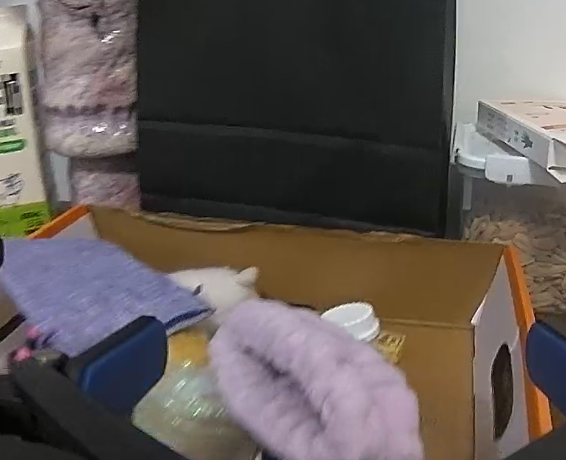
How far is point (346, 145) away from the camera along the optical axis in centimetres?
39.2

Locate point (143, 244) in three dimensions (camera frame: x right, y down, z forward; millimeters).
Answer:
(-112, 13, 433)

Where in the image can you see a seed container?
(533,251)

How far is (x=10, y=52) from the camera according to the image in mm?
441

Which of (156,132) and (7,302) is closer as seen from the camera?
(7,302)

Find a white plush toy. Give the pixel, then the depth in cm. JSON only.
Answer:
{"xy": [221, 284], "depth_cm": 36.2}

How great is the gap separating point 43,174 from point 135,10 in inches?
7.15

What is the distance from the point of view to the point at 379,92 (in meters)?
0.37

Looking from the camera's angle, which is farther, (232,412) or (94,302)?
(94,302)

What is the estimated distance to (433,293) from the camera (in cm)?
37.5

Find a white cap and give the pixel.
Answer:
(351,318)

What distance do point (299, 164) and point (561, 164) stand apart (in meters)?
0.19

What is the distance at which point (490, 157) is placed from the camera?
34.7 cm

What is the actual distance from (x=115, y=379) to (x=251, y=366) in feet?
0.47

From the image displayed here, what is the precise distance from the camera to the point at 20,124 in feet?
1.53

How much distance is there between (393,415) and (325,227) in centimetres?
23.0

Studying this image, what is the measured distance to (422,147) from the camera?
367 millimetres

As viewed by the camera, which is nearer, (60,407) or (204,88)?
(60,407)

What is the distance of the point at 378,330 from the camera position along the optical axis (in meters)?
0.37

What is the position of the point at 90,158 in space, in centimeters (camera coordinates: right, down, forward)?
(-18.1, -6.3, 48.9)
